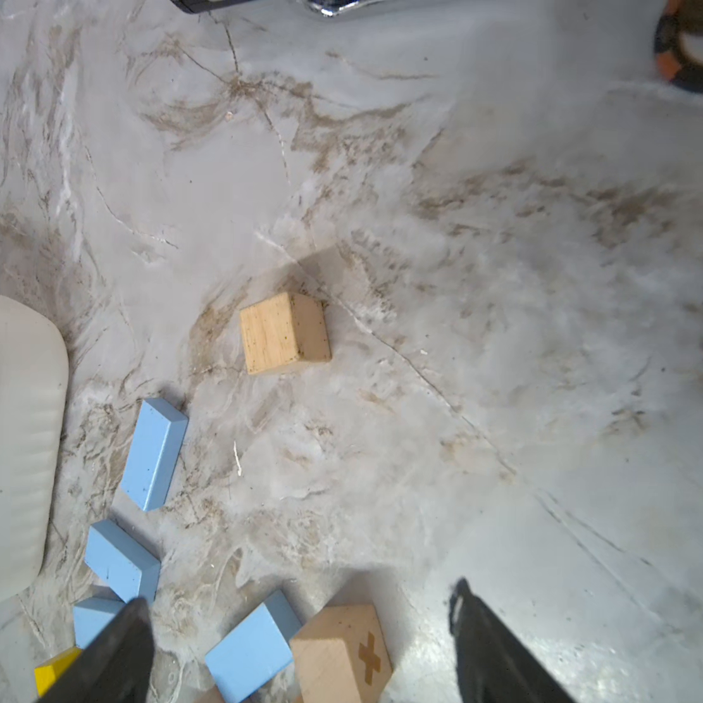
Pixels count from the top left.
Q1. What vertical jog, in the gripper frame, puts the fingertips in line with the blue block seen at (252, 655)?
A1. Move the gripper 0.130 m down.

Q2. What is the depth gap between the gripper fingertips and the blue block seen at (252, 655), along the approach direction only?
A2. Estimated 0.074 m.

